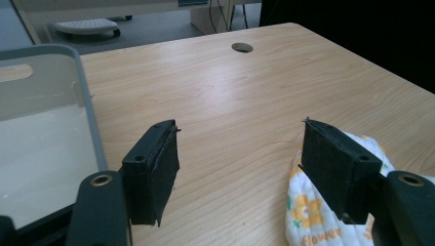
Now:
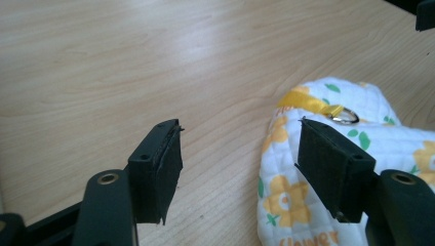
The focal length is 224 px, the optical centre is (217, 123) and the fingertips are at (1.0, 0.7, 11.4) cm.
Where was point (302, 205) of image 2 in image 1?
[317, 214]
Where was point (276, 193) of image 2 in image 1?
[299, 206]
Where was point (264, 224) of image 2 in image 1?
[291, 227]
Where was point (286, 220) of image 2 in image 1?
[307, 224]
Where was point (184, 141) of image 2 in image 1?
[229, 170]
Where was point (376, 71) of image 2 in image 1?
[378, 127]
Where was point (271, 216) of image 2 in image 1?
[296, 222]
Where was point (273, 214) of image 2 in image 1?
[297, 220]
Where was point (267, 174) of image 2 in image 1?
[293, 193]
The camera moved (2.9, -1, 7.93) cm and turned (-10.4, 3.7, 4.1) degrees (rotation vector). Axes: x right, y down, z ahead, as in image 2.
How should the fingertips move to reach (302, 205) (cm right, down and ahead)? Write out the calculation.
In image 1: (317, 214)
Lens distortion: small
Corrected for the turn = (317, 214) rotated by (10.4, -3.7, -4.1) degrees = (300, 162)
Shift in y = 162 - 205 = -43 px
Pixels from centre = 162 - 123 = 39 px
Depth = (focal length * move down - pixels from centre * move ahead) / shift = (224 * (-1) - 39 * 7.93) / (-43) = (-224 - 309.27) / (-43) = -533.27 / (-43) = 12.4 cm
Right of the camera = (x - centre x) * depth / focal length = (302 - 217) * 12.4 / 224 = 4.7 cm
Down from the camera = (y - centre y) * depth / focal length = (205 - 123) * 12.4 / 224 = 4.5 cm
Offset = (right, down, depth) - fingertips = (4.7, 4.5, 12.4) - (1.0, 0.7, 11.4) = (3.7, 3.8, 1.0) cm
Would the fingertips close on that exact spot? no
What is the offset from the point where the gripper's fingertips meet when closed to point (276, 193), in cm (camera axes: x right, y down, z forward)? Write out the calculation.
In image 1: (299, 206)
Lens distortion: small
Corrected for the turn = (299, 206) rotated by (10.4, -3.7, -4.1) degrees = (284, 156)
Shift in y = 156 - 193 = -37 px
Pixels from centre = 156 - 123 = 33 px
Depth = (focal length * move down - pixels from centre * move ahead) / shift = (224 * (-1) - 33 * 7.93) / (-37) = (-224 - 261.69) / (-37) = -485.69 / (-37) = 13.1 cm
Right of the camera = (x - centre x) * depth / focal length = (276 - 217) * 13.1 / 224 = 3.5 cm
Down from the camera = (y - centre y) * depth / focal length = (193 - 123) * 13.1 / 224 = 4.1 cm
Offset = (right, down, depth) - fingertips = (3.5, 4.1, 13.1) - (1.0, 0.7, 11.4) = (2.5, 3.4, 1.7) cm
Would the fingertips close on that exact spot? no
